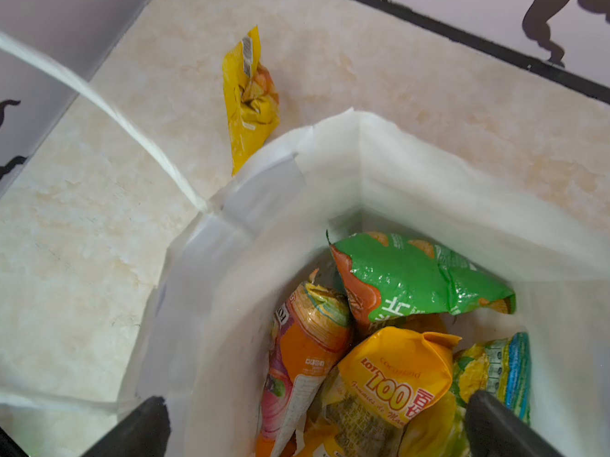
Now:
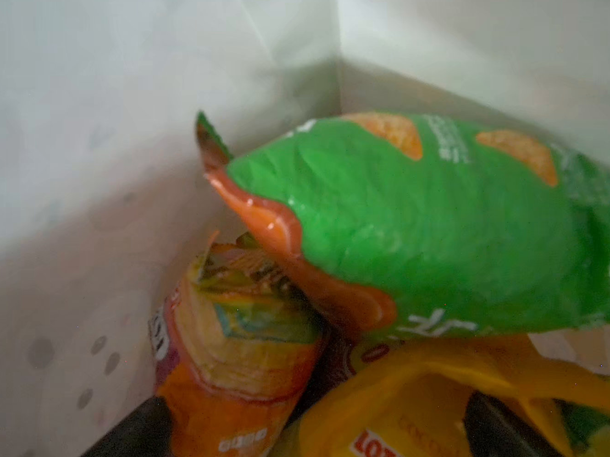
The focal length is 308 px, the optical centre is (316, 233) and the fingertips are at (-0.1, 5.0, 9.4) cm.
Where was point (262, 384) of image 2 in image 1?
[325, 338]
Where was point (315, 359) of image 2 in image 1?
[346, 338]
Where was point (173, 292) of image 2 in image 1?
[290, 297]
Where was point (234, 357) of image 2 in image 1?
[317, 321]
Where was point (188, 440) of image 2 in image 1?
[292, 358]
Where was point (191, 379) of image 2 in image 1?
[299, 328]
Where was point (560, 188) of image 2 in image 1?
[435, 260]
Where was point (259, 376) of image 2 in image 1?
[324, 333]
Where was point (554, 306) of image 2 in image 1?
[437, 302]
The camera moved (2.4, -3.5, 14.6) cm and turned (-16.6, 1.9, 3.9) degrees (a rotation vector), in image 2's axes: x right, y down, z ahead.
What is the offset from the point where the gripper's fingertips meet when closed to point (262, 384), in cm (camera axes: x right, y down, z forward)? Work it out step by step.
Same point in image 1: (325, 338)
Lens distortion: small
With the camera's turn undone = (325, 338) rotated by (16.6, -1.9, -3.9) degrees = (318, 245)
Disparity in y = 245 - 384 = -139 px
Pixels from centre = 245 - 233 = 12 px
Depth = (focal length * move down - pixels from centre * move ahead) / disparity = (308 * (-3.5) - 12 * 14.6) / (-139) = (-1078 - 175.2) / (-139) = -1253.2 / (-139) = 9.0 cm
Right of the camera ~ -1.6 cm
Down from the camera ~ 4.2 cm
From the fingertips = (right, down, depth) - fingertips = (-1.6, 4.2, 9.0) - (-0.1, 5.0, 9.4) = (-1.5, -0.8, -0.4) cm
Between the fingers? yes
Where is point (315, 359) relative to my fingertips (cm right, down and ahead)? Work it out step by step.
Same point in image 1: (346, 338)
Lens distortion: small
With the camera's turn undone = (346, 338) rotated by (16.6, -1.9, -3.9) degrees = (338, 243)
Disparity in y = 243 - 359 = -116 px
Pixels from centre = 243 - 233 = 10 px
Depth = (focal length * move down - pixels from centre * move ahead) / disparity = (308 * (-3.5) - 10 * 14.6) / (-116) = (-1078 - 146) / (-116) = -1224 / (-116) = 10.6 cm
Right of the camera ~ 0.0 cm
Down from the camera ~ 4.1 cm
From the fingertips = (right, down, depth) - fingertips = (0.0, 4.1, 10.6) - (-0.1, 5.0, 9.4) = (0.1, -0.9, 1.2) cm
Between the fingers? maybe
